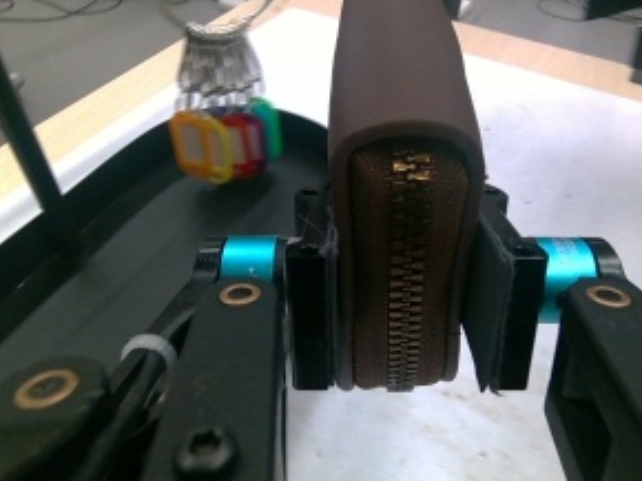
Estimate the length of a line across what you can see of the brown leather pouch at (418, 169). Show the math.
Real size: about 2.6 cm
Endpoints: (329, 173), (484, 167)
Apparent size = sqrt((484 - 329)^2 + (173 - 167)^2) = 155 px
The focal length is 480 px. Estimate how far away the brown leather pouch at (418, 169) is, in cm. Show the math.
Depth = focal length * real size / apparent size = 480 * 2.6 / 155 = 8.1 cm
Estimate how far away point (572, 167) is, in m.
0.369
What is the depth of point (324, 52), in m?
0.469
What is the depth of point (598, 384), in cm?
6.1
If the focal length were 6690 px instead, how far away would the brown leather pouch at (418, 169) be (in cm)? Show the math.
Depth = focal length * real size / apparent size = 6690 * 2.6 / 155 = 112.2 cm
